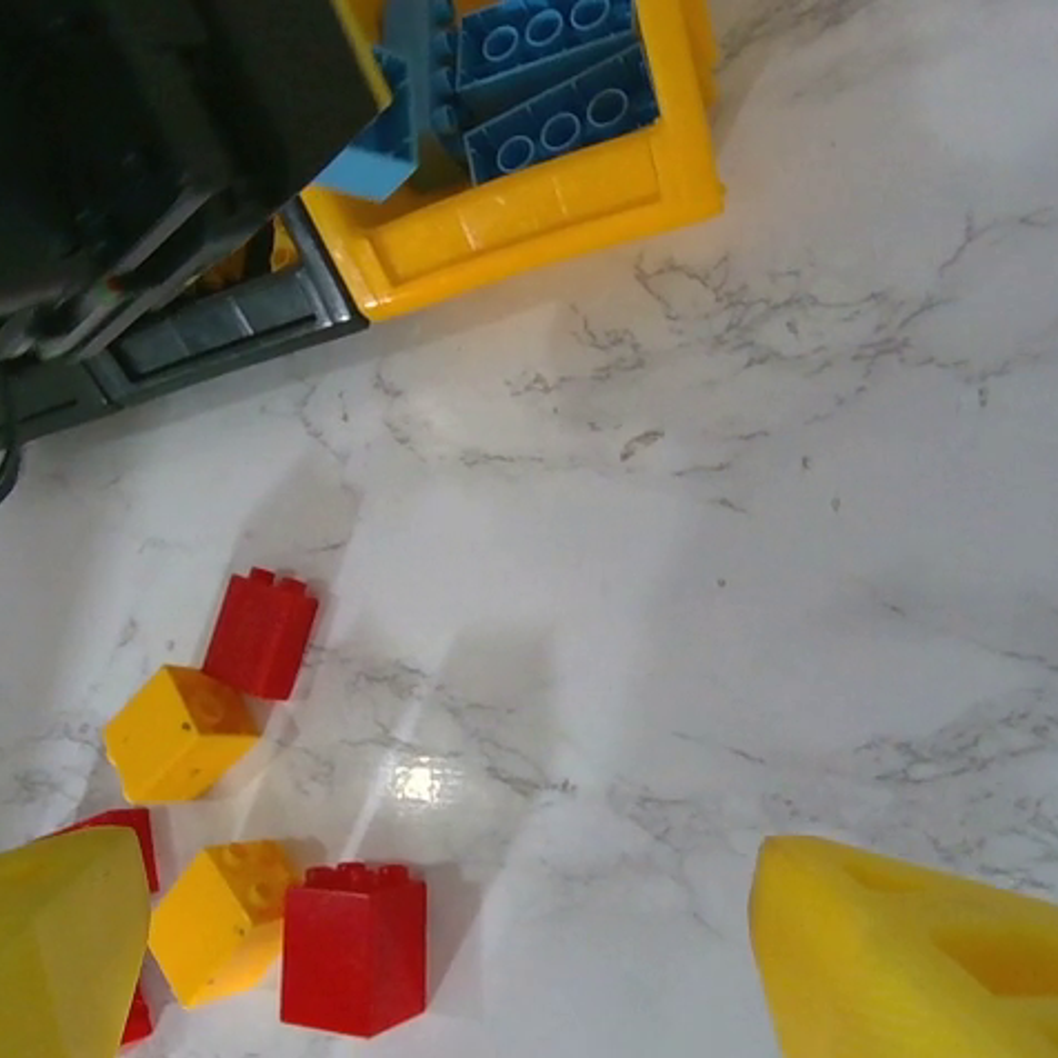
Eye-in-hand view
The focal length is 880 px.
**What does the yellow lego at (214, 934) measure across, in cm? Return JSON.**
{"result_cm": 4.6}

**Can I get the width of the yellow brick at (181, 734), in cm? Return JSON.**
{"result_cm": 4.9}

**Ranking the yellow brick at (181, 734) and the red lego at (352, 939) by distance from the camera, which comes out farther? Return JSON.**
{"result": "yellow brick"}

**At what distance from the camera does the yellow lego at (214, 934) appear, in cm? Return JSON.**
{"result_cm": 27.1}

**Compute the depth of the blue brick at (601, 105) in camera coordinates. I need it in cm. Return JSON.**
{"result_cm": 27.4}

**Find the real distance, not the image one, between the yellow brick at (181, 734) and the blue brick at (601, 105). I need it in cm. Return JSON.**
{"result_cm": 24.6}

